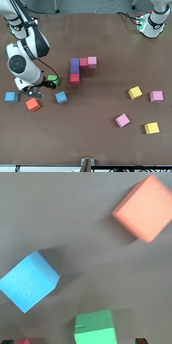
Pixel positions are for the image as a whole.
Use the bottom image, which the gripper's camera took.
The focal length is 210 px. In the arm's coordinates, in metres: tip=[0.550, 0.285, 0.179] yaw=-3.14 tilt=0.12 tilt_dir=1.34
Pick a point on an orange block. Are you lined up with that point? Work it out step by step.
Orange block: at (147, 208)
Spot straight below the gripper: (84, 278)
Error right in the image ≈ 0.084 m
Error up in the image ≈ 0.110 m
Image right, in the arm's axes = (cos(yaw), sin(yaw)) = (cos(-3.14), sin(-3.14)) = (-1.000, -0.002)
Image up, in the arm's axes = (-sin(yaw), cos(yaw)) = (0.002, -1.000)
Move = error right × image right + error up × image up = 0.084 × (-1.000, -0.002) + 0.110 × (0.002, -1.000) = (-0.084, -0.110) m
Target = tip + move = (0.550, 0.285) + (-0.084, -0.110) = (0.466, 0.175) m
Length of the move = √((-0.084)² + (-0.110)²) = 0.138 m
Lined up (within 0.02 m)? 0.138 ≥ 0.02, so no
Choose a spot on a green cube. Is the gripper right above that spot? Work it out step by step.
Green cube: at (96, 339)
Spot straight below the gripper: (84, 278)
Error right in the image ≈ 0.020 m
Error up in the image ≈ -0.077 m
Image right, in the arm's axes = (cos(yaw), sin(yaw)) = (cos(-3.14), sin(-3.14)) = (-1.000, -0.002)
Image up, in the arm's axes = (-sin(yaw), cos(yaw)) = (0.002, -1.000)
Move = error right × image right + error up × image up = 0.020 × (-1.000, -0.002) + (-0.077) × (0.002, -1.000) = (-0.020, 0.077) m
Target = tip + move = (0.550, 0.285) + (-0.020, 0.077) = (0.530, 0.362) m
Length of the move = √((-0.020)² + 0.077²) = 0.080 m
Lined up (within 0.02 m)? 0.080 ≥ 0.02, so no
